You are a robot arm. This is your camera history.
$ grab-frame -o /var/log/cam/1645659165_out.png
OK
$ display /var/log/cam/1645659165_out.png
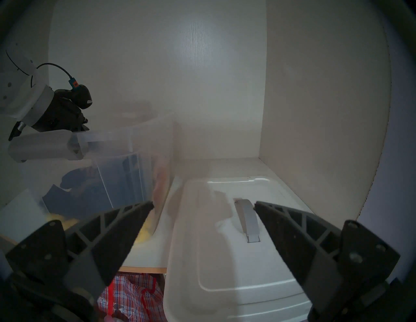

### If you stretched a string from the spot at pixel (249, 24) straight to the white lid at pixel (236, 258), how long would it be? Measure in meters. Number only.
0.761

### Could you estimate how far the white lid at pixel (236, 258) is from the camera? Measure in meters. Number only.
0.251

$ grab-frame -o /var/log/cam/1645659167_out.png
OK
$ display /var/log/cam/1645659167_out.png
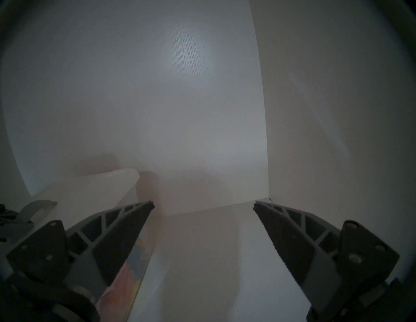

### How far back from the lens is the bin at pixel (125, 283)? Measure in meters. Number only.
0.249

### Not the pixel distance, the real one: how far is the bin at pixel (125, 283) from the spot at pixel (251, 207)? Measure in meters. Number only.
0.416

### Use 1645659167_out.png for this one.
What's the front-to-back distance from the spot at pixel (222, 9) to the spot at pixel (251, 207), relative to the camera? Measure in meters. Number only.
0.173

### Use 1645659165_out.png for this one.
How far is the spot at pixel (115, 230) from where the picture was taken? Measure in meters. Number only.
0.070

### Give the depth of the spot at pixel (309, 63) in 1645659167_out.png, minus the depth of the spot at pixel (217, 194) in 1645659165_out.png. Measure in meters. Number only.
-0.215

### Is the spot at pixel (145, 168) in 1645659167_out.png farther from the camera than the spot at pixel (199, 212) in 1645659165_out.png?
yes

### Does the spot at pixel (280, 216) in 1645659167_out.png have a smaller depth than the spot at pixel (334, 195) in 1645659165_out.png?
yes

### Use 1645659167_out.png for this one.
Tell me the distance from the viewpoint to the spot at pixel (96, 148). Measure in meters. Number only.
0.469

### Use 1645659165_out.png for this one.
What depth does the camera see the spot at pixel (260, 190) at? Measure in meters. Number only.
0.459

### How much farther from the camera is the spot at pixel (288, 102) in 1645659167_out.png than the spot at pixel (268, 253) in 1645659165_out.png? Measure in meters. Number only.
0.065

